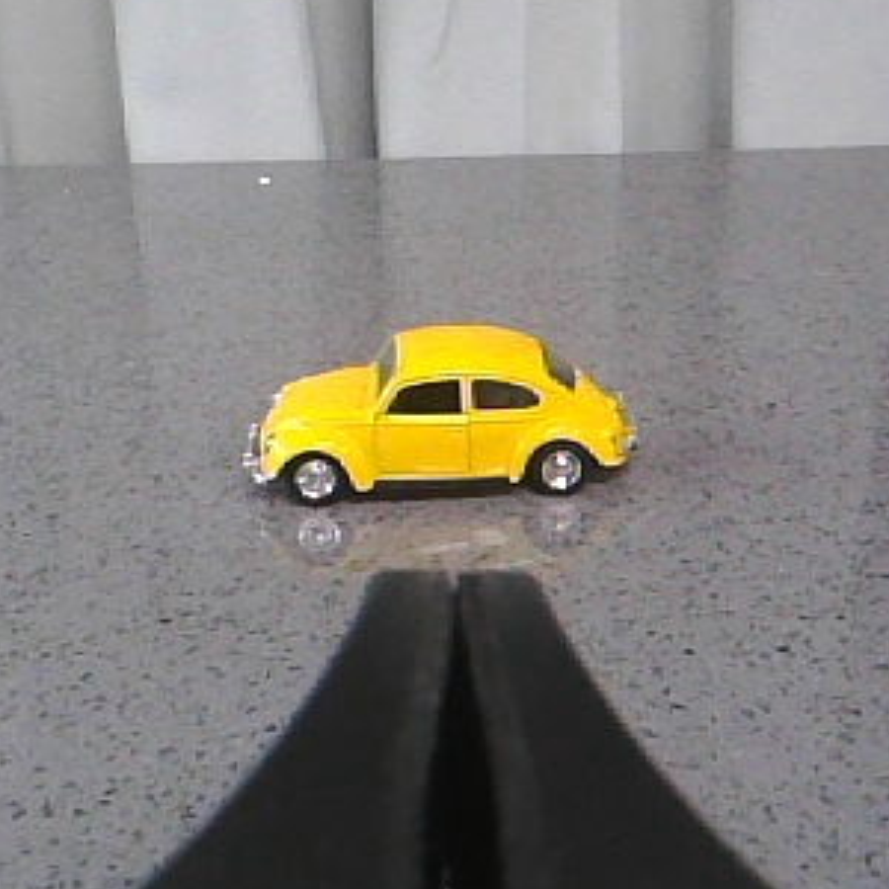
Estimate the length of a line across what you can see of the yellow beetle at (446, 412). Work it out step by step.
Real size: about 10.5 cm
Opposite edges: (263, 421), (624, 404)
Apparent size = sqrt((624 - 263)^2 + (421 - 404)^2) = 361 px
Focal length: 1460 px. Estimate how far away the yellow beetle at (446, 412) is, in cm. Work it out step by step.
Depth = focal length * real size / apparent size = 1460 * 10.5 / 361 = 42.5 cm
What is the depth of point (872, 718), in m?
0.317
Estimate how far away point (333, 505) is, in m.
0.413
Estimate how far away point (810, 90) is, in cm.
74.3
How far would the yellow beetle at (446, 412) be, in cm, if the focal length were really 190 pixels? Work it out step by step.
Depth = focal length * real size / apparent size = 190 * 10.5 / 361 = 5.5 cm
